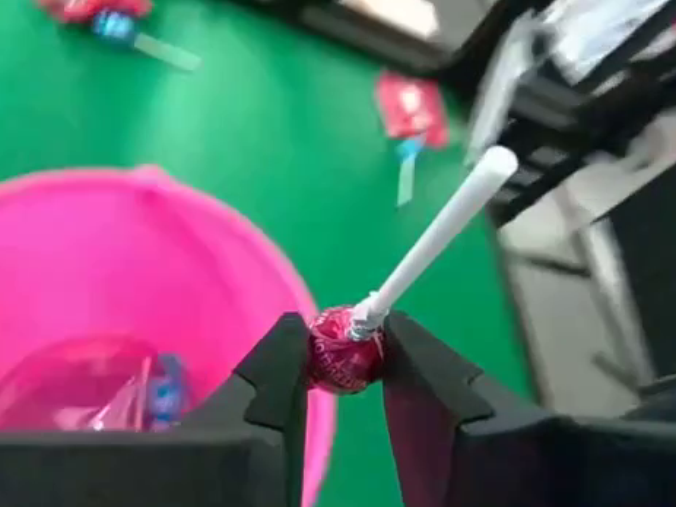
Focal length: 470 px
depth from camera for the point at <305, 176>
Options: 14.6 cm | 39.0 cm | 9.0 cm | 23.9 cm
39.0 cm

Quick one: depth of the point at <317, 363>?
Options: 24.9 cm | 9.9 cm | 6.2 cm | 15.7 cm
9.9 cm

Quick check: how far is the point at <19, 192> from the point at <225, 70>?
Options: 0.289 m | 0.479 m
0.289 m

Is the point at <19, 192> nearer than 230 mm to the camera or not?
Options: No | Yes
Yes

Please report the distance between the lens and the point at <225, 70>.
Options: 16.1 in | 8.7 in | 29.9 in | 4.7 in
16.1 in

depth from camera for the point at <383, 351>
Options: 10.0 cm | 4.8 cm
10.0 cm

